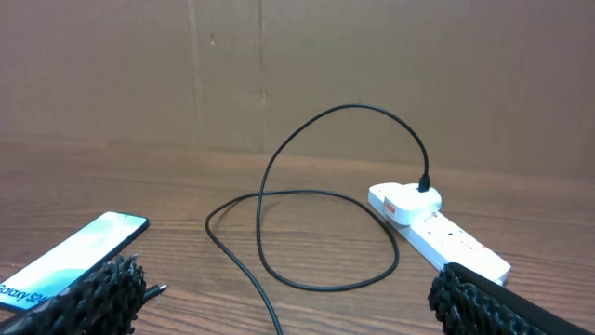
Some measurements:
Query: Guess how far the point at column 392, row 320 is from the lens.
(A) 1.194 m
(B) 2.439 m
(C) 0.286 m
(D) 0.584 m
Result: (C)
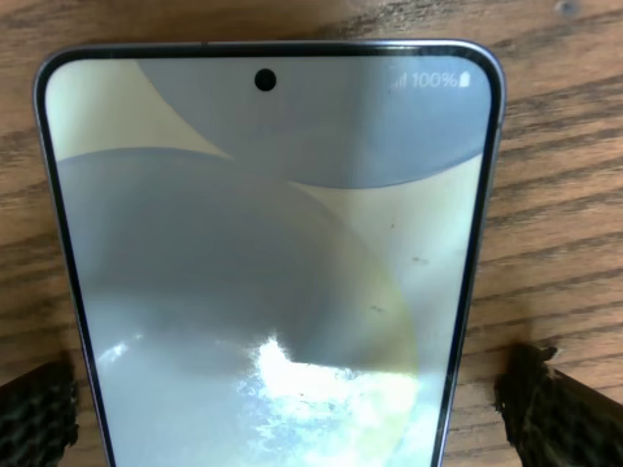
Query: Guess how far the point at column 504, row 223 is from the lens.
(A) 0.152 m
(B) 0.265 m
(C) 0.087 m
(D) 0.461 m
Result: (C)
